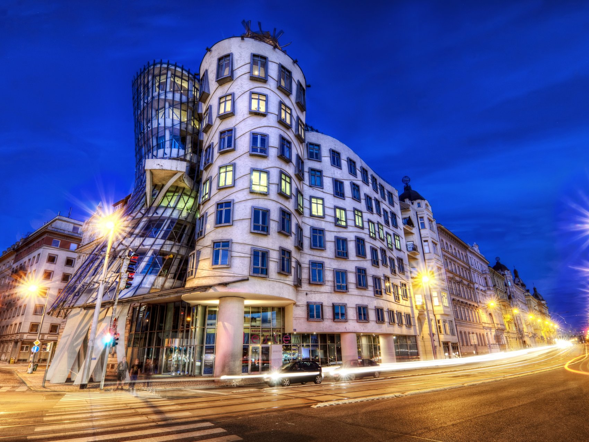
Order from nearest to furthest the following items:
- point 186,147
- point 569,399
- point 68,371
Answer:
1. point 569,399
2. point 68,371
3. point 186,147

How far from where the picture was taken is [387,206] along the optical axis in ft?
166

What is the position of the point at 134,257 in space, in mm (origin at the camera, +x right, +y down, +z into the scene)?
(-10211, 2332, 20533)

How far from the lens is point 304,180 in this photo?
3819cm

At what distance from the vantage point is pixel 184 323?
30678 millimetres

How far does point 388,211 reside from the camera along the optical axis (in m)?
50.5

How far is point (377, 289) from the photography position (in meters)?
39.0

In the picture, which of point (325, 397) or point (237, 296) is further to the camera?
point (237, 296)

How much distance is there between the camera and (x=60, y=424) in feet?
31.8

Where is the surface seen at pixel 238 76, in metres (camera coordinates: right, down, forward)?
(-5.96, -15.35, 34.23)

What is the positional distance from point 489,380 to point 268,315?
744 inches

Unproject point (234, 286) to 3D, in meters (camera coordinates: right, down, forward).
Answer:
(-4.87, 5.29, 26.20)

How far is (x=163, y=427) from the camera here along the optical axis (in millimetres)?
9045

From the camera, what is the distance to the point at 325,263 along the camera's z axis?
3563 cm

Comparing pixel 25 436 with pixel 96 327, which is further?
pixel 96 327

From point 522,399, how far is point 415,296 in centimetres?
3836

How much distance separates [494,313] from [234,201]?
7484cm

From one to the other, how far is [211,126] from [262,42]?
1103cm

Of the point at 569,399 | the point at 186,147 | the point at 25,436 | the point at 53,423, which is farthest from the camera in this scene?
the point at 186,147

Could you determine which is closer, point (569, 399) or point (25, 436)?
point (25, 436)

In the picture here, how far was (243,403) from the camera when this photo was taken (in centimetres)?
1363

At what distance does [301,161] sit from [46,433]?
106 feet

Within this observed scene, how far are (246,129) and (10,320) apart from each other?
228ft
